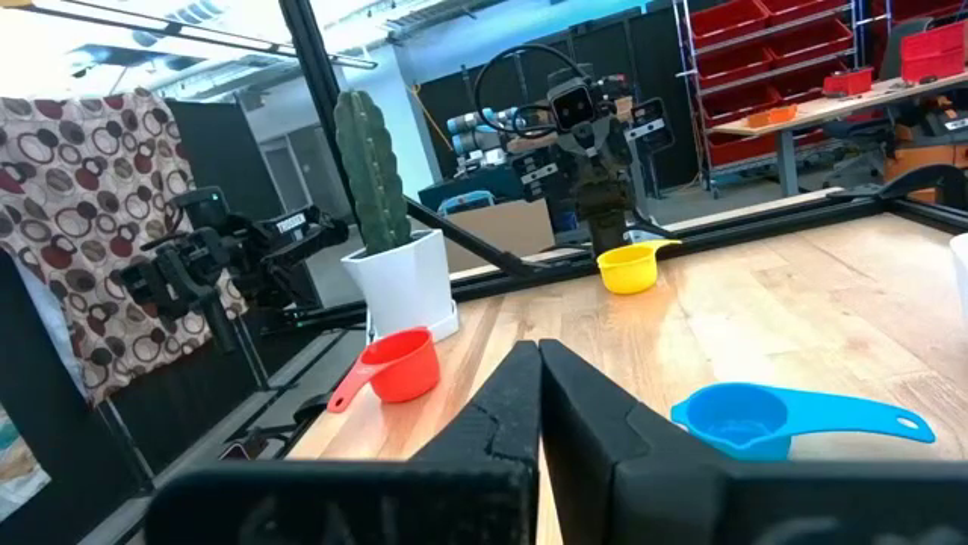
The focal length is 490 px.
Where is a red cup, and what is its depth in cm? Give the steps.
Position in the image: (398, 365)
Edges: (342, 381), (436, 358)
Size in the image = √((436 - 342)² + (381 - 358)²) = 97 px
Physical size ≈ 10.6 cm
Depth = focal length · physical size / size in the image = 490 · 10.6 / 97 = 53.5 cm
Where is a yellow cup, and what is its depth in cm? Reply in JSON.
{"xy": [626, 264], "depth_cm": 61.4}
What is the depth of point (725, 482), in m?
0.036
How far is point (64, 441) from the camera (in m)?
2.004
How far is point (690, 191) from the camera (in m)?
4.384
